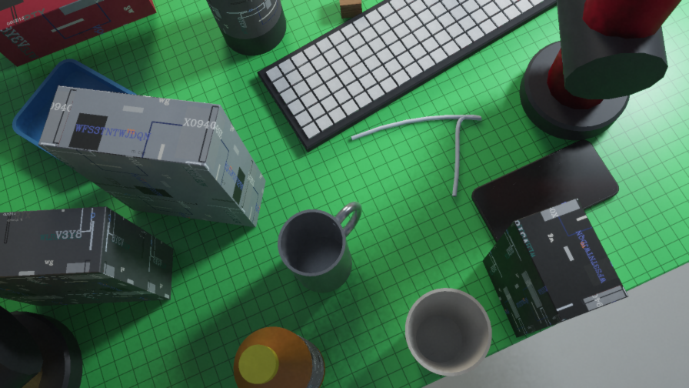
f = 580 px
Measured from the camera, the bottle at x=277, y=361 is 47 centimeters away.
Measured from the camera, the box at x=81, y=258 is 52 centimeters away.
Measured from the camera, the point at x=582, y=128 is 68 centimeters away.
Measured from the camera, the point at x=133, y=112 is 53 centimeters away.
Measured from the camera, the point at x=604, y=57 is 55 centimeters away.
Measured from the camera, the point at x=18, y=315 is 65 centimeters away.
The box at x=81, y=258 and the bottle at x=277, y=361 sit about 20 centimeters from each other.
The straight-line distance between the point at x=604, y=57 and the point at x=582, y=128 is 15 centimeters.
